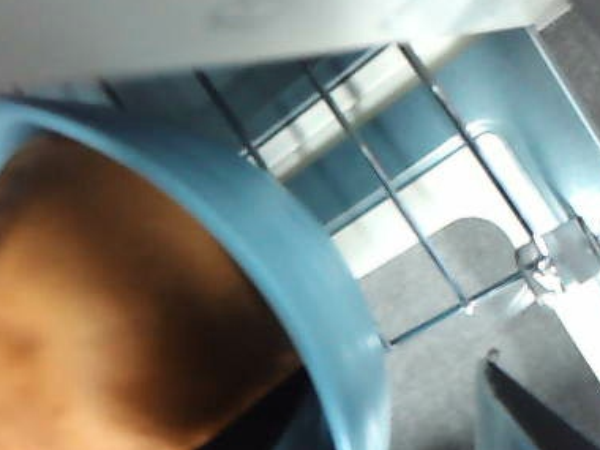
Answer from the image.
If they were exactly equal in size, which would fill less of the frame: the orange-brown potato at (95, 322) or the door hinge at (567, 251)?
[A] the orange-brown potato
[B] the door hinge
B

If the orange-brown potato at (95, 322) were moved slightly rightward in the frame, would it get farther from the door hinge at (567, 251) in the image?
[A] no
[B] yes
A

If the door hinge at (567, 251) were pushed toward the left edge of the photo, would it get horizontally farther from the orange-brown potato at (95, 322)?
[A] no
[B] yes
A

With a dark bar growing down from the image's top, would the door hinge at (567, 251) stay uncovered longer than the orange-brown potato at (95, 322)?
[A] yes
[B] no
B

